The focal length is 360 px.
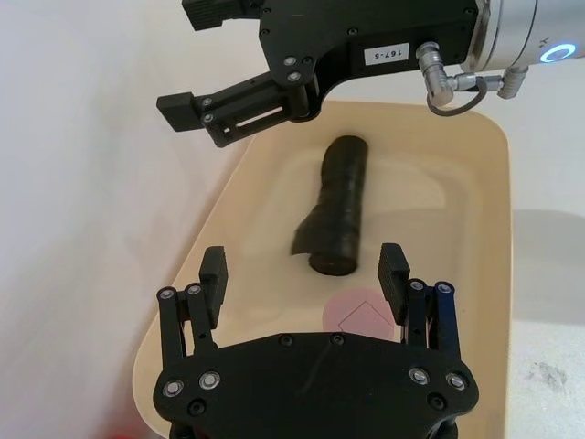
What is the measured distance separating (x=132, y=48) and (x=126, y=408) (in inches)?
11.07

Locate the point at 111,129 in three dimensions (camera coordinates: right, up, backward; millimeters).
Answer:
(-130, 66, -258)

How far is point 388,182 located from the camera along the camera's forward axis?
1.384 feet

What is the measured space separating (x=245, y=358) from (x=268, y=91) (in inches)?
4.07

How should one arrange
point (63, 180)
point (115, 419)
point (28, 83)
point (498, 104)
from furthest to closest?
point (498, 104) > point (115, 419) > point (63, 180) > point (28, 83)

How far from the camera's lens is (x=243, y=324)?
1.128 feet

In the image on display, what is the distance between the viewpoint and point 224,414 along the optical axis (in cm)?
9.5

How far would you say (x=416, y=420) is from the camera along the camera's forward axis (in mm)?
90

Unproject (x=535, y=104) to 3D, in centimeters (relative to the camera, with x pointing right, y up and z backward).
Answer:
(32.7, 15.6, -47.9)

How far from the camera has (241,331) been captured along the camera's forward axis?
0.340m

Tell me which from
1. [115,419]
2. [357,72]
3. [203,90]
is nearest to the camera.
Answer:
[357,72]

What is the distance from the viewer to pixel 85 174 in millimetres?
241

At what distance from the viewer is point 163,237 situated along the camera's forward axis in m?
0.322

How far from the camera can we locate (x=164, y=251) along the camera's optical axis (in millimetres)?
325

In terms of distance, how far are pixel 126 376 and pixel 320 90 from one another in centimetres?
26.5

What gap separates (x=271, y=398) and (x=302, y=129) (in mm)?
380

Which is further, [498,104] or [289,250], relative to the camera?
[498,104]

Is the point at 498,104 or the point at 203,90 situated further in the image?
the point at 498,104

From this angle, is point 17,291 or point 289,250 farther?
point 289,250

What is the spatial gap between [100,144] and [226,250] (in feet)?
0.525

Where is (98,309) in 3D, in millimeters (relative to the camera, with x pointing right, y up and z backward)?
(-139, -64, -257)

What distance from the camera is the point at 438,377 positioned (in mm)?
101

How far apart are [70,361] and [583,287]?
0.420 m
